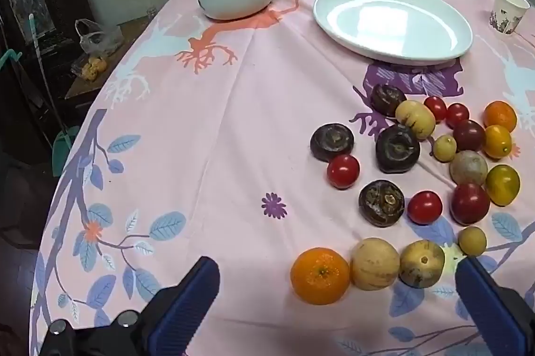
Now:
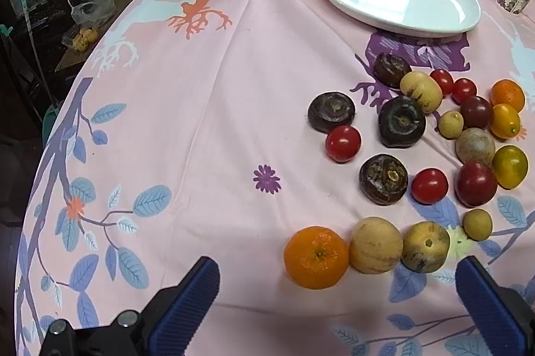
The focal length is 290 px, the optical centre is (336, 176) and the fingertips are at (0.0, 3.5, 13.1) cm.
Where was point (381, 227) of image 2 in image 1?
[379, 246]
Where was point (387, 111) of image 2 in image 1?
[384, 139]
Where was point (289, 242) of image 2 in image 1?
[295, 262]
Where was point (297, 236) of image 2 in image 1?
[302, 256]
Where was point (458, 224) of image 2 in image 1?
[454, 241]
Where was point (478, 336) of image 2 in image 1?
[477, 343]
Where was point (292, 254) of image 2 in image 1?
[297, 273]
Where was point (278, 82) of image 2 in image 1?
[282, 115]
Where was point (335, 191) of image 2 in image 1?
[337, 215]
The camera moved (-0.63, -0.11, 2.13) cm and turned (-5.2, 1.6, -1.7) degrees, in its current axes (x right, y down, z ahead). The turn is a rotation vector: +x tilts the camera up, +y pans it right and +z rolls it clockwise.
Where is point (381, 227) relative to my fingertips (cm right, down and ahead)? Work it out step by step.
Same point in image 1: (379, 246)
Lens distortion: small
Corrected for the turn = (379, 246) rotated by (5.2, -1.6, 1.7) degrees = (368, 220)
Parallax in x = 368 − 381 = -13 px
Pixels from centre = 368 − 336 = 32 px
Depth = (focal length × move right − pixels from centre × move ahead) ÷ parallax = (290 × (-0.63) − 32 × 2.13) ÷ (-13) = (-182.7 − 68.16) ÷ (-13) = -250.86 ÷ (-13) = 19.3 cm
Right of the camera = (x − centre x) × depth ÷ focal length = (381 − 336) × 19.3 ÷ 290 = 3.0 cm
Down from the camera = (y − centre y) × depth ÷ focal length = (227 − 176) × 19.3 ÷ 290 = 3.4 cm
Offset = (right, down, depth) − fingertips = (3.0, 3.4, 19.3) − (0.0, 3.5, 13.1) = (3.0, -0.1, 6.2) cm
Between the fingers? no
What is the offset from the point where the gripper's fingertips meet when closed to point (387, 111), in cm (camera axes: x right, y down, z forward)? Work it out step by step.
Same point in image 1: (384, 139)
Lens distortion: small
Corrected for the turn = (384, 139) rotated by (5.2, -1.6, 1.7) degrees = (378, 113)
Parallax in x = 378 − 387 = -9 px, too small to triangulate
Estimated depth ≈ 26.0 cm
Right of the camera = (x − centre x) × depth ÷ focal length = (387 − 336) × 26.0 ÷ 290 = 4.6 cm
Down from the camera = (y − centre y) × depth ÷ focal length = (111 − 176) × 26.0 ÷ 290 = -5.8 cm
Offset = (right, down, depth) − fingertips = (4.6, -5.8, 26.0) − (0.0, 3.5, 13.1) = (4.6, -9.3, 12.9) cm
Between the fingers? no
